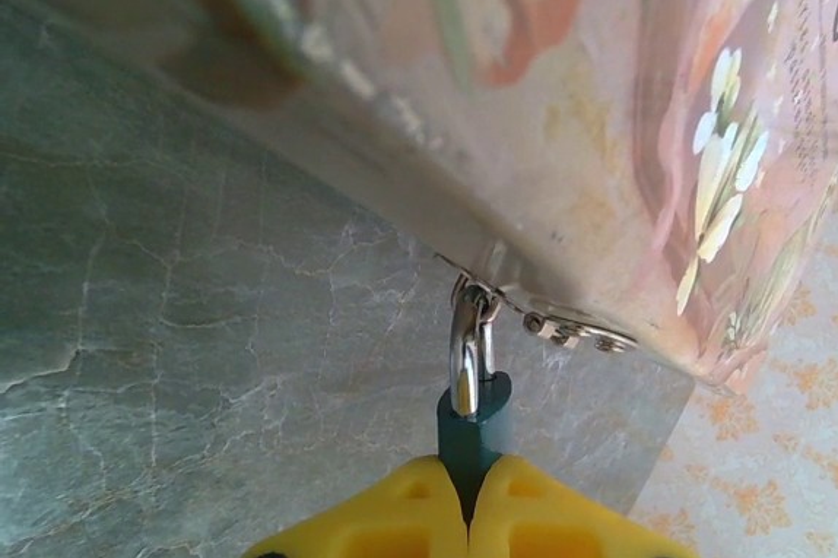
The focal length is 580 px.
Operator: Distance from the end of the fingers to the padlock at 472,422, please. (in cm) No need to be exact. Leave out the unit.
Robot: 1
